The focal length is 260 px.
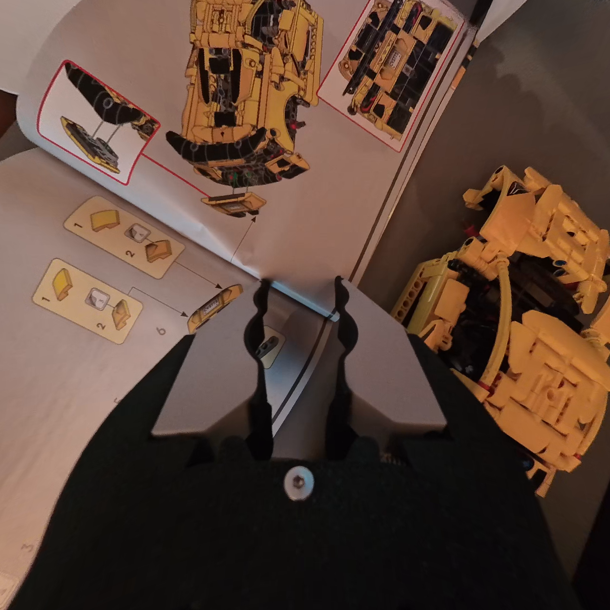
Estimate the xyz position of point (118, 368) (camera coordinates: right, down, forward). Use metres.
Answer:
(-0.101, 0.035, 0.139)

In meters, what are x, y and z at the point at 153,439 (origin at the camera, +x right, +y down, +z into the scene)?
(-0.036, 0.032, 0.061)

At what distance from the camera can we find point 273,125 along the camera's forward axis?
15.9cm

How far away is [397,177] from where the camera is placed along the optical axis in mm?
179

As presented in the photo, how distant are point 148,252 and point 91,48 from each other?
0.323ft

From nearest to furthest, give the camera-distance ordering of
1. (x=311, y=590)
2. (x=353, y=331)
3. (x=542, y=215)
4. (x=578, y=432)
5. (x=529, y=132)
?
1. (x=311, y=590)
2. (x=353, y=331)
3. (x=578, y=432)
4. (x=542, y=215)
5. (x=529, y=132)

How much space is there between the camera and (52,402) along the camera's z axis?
0.135 meters

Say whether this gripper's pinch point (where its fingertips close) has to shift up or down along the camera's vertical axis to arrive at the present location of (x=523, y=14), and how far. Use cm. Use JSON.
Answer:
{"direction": "up", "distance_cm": 22.4}

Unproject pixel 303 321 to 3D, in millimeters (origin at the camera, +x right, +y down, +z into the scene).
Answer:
(-1, 10, 158)

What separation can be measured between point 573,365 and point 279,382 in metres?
0.152

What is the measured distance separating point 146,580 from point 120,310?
12.8cm

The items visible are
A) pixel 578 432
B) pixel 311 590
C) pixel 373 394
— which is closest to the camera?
pixel 311 590

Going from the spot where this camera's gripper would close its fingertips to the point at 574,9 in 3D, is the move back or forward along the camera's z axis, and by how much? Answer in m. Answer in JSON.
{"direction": "forward", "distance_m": 0.068}

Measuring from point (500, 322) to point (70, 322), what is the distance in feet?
0.717

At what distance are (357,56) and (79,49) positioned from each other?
16.3cm

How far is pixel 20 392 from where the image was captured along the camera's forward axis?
0.133 m

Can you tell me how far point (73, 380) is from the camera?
13.6 cm

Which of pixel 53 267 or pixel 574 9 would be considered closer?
pixel 53 267

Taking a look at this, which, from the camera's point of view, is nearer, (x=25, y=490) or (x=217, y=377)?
(x=217, y=377)

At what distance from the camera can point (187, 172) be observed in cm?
13.7

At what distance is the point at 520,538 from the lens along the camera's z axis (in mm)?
46

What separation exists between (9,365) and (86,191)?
0.098 metres

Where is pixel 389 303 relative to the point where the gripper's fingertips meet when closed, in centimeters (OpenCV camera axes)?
(6.0, 1.3, 2.9)

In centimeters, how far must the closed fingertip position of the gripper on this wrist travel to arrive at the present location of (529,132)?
22.9

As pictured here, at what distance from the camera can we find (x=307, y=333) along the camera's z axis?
15.7 cm

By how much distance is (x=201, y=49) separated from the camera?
146mm

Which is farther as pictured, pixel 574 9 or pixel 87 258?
pixel 574 9
